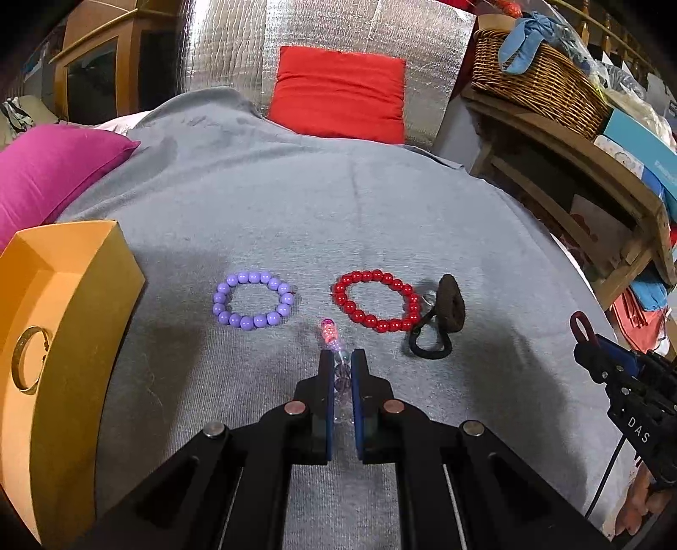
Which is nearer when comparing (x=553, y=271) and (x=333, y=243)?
(x=333, y=243)

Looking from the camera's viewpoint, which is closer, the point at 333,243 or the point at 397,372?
the point at 397,372

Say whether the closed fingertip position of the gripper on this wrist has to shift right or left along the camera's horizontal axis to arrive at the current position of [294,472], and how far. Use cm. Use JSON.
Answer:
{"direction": "left", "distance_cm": 2.3}

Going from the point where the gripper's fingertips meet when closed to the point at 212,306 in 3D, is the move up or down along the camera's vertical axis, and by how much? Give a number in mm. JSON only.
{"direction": "up", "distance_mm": 23}

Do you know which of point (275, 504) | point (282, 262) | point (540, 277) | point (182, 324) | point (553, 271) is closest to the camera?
point (275, 504)

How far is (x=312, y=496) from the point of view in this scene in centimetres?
10.4

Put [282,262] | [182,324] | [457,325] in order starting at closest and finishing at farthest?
[182,324] → [457,325] → [282,262]

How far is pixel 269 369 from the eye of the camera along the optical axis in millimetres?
152

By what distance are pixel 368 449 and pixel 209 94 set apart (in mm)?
656

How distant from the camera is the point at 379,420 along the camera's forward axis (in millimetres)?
71

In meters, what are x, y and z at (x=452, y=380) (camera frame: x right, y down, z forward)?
(0.080, 0.064, 0.163)

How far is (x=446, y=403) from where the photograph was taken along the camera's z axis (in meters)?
0.15

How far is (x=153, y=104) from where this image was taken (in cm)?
54.5

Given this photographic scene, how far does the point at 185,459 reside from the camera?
0.154 feet

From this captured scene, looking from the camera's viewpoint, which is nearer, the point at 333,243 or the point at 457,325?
the point at 457,325

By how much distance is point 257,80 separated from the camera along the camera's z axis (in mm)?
644

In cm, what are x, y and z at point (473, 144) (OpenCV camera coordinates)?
(56.7, -60.9, 85.4)

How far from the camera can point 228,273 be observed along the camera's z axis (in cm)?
19.7

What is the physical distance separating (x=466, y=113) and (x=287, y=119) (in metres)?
0.71

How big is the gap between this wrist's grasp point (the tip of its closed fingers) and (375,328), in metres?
0.06

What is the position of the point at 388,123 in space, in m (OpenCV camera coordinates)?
(0.145, -0.479, 0.624)

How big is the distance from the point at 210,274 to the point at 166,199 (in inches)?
6.38

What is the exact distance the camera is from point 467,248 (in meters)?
0.28

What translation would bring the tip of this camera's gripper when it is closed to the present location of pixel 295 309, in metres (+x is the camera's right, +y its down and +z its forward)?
(-0.031, -0.021, 0.054)

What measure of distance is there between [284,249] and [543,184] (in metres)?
1.09

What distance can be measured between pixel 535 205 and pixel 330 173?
927mm

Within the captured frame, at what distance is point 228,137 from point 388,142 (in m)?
0.45
